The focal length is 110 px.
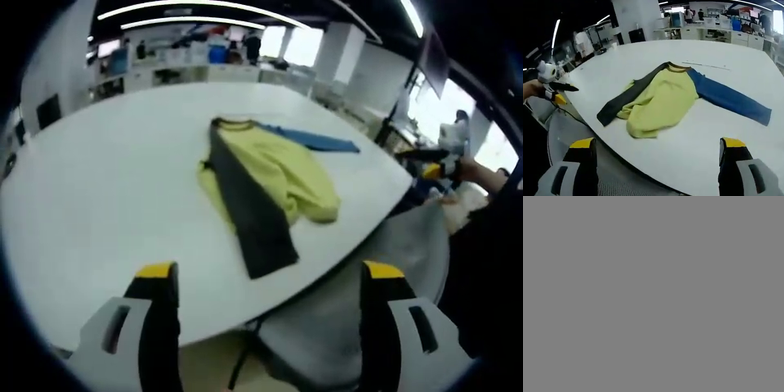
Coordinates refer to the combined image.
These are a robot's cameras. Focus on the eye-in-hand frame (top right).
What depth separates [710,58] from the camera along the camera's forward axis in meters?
0.583

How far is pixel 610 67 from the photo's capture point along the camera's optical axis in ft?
2.739

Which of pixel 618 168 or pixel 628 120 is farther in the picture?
pixel 628 120

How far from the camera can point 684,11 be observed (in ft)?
10.805

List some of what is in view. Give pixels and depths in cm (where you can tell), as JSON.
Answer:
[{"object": "grey mesh chair", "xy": [624, 194]}, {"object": "table", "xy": [710, 148], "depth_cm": 22.4}, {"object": "white pillar", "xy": [637, 13], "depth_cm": 223.1}, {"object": "blue sleeve", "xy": [731, 100], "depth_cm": 30.8}, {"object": "grey sleeve", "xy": [621, 104], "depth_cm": 40.9}]

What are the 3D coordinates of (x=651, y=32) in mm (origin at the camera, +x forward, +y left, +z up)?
(2652, 80, 1848)

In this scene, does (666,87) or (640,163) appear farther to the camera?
(666,87)

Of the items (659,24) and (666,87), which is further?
(659,24)

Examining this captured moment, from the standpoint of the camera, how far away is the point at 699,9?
13.203 ft

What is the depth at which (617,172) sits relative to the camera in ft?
0.787

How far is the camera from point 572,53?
4187mm

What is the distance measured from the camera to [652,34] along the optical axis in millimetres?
2713

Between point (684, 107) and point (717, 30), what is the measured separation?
15.306ft

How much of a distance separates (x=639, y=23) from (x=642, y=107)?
291.7cm

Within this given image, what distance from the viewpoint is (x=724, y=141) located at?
0.257 feet

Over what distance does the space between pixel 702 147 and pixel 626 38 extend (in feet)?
11.730

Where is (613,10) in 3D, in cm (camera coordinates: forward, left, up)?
(245.2, 132.0, 278.9)

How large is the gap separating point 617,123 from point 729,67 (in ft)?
1.982
